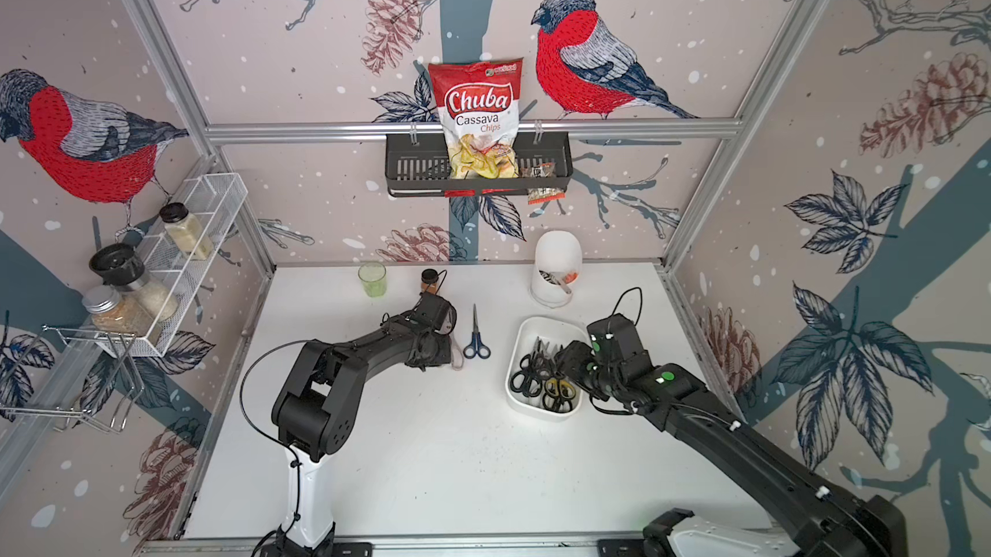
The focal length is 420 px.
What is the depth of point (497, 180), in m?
0.899
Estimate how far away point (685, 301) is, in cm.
120.0
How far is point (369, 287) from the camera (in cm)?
116.8
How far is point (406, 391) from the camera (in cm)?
96.7
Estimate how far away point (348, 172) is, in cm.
107.1
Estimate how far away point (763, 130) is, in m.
0.921
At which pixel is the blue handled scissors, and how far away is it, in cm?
(476, 348), 104.0 cm
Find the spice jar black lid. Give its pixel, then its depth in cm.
(180, 224), 73.9 cm
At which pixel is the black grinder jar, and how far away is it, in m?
(151, 293), 0.681 m
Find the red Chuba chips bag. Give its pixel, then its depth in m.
(478, 105), 0.824 m
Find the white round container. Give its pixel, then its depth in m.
(559, 252), 1.074 m
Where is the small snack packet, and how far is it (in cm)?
(534, 195), 90.9 cm
